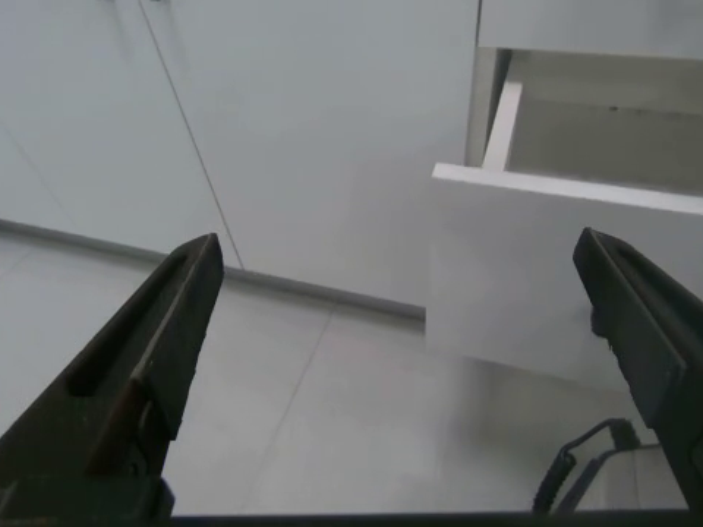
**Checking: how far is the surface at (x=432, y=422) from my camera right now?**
29.3 in.

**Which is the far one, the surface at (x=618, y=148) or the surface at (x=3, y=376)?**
The surface at (x=3, y=376).

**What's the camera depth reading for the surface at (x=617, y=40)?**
16.6 in.

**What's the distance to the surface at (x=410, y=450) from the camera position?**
28.3 in.

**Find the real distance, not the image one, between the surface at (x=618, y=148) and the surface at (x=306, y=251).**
18.2 in.

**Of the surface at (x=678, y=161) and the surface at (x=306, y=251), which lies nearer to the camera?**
The surface at (x=678, y=161).

